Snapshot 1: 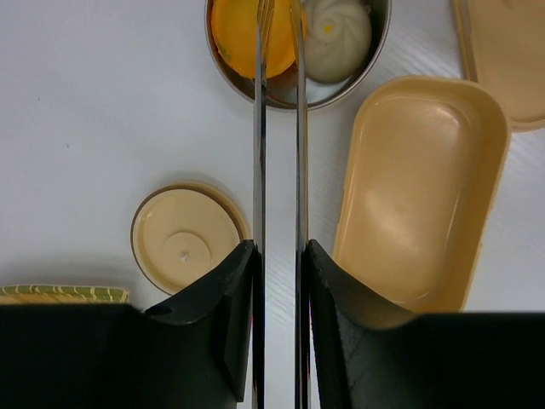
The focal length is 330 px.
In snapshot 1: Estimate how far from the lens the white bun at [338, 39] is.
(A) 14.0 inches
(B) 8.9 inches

B

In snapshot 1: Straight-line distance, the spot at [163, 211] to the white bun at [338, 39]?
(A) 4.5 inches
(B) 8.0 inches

B

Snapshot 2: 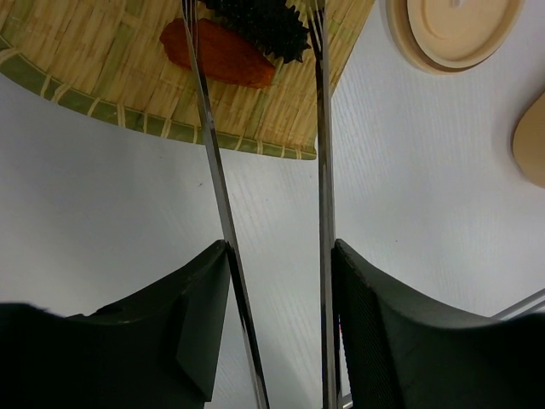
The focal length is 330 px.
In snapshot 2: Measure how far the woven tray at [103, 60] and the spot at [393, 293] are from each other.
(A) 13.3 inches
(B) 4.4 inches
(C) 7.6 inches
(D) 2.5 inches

C

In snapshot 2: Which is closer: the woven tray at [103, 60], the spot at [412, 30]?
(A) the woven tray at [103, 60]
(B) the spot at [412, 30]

A

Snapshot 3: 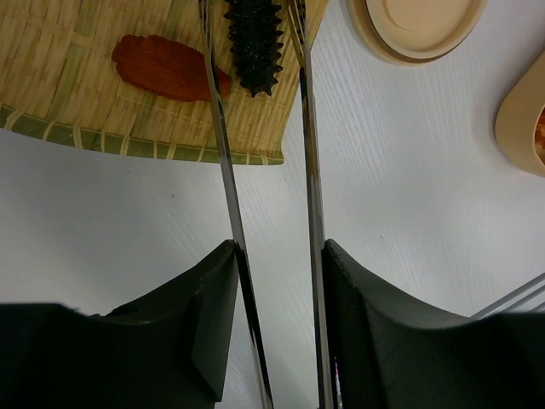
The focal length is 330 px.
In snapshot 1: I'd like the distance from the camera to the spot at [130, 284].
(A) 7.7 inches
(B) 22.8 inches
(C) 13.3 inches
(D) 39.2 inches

C

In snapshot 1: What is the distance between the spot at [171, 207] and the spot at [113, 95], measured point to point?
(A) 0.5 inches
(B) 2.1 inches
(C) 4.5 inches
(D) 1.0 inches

C

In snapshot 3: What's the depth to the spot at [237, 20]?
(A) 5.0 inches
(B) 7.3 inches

B

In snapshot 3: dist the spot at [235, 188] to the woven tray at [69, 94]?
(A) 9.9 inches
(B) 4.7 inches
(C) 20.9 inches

B

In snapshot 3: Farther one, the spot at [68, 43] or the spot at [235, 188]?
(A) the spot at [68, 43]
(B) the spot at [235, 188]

B

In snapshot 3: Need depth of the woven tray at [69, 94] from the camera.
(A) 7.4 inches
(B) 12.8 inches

A

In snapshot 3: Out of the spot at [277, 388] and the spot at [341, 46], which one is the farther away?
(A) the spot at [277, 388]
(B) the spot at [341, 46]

A

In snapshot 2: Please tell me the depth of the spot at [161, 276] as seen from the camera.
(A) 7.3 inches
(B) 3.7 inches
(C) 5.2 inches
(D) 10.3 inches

D

